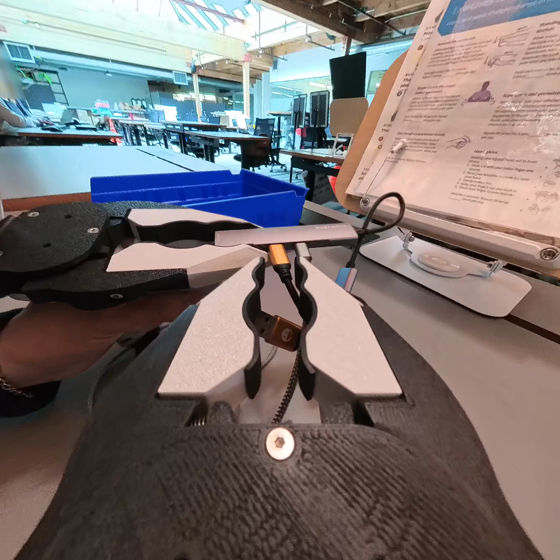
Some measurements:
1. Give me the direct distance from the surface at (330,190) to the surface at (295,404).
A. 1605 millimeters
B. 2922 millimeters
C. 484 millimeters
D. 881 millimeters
B. 2922 millimeters
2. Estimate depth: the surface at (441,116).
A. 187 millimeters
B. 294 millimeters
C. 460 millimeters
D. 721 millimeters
B. 294 millimeters
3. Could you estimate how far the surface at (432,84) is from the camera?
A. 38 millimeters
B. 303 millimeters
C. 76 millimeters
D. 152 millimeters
B. 303 millimeters
